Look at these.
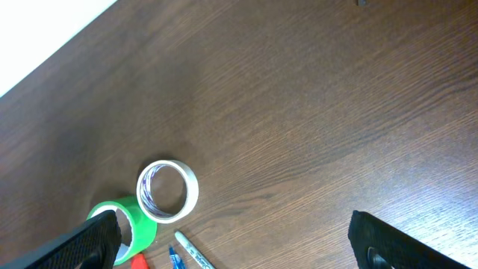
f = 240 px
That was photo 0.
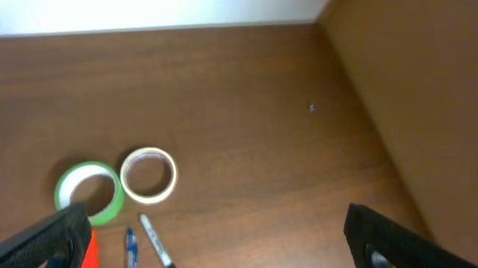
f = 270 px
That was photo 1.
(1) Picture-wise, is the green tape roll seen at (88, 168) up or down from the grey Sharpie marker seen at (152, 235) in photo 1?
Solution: Up
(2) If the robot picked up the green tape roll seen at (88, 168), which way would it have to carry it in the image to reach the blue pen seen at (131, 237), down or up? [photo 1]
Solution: Down
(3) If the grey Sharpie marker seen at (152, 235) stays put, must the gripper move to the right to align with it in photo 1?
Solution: No
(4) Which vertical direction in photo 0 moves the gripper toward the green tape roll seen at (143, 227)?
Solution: Down
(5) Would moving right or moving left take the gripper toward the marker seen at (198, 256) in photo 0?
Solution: Left
